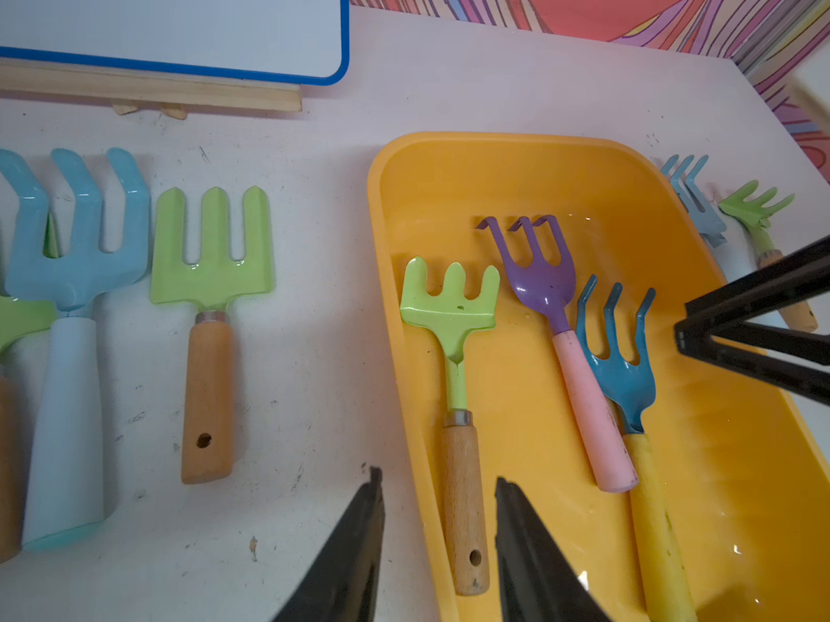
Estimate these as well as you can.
* **approach-axis distance from the jaw tips to the wooden handle at pixel 208,413:** 7.6 cm
* **L/R offset from the fingertips to the wooden handle at pixel 208,413:** 11.9 cm to the left
* **L/R of the yellow handle at pixel 661,566 w.r.t. gripper:** right
